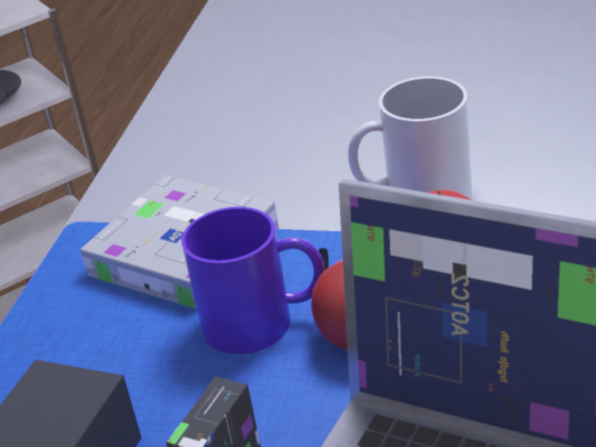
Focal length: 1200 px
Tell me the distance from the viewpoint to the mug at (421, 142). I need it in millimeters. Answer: About 1125 mm.
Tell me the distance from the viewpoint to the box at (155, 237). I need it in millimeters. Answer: About 1152 mm.
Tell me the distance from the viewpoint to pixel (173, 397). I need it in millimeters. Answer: About 1015 mm.
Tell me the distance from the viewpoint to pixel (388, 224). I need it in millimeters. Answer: About 874 mm.
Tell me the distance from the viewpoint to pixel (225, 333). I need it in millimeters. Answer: About 1038 mm.
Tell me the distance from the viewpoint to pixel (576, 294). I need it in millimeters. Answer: About 826 mm.
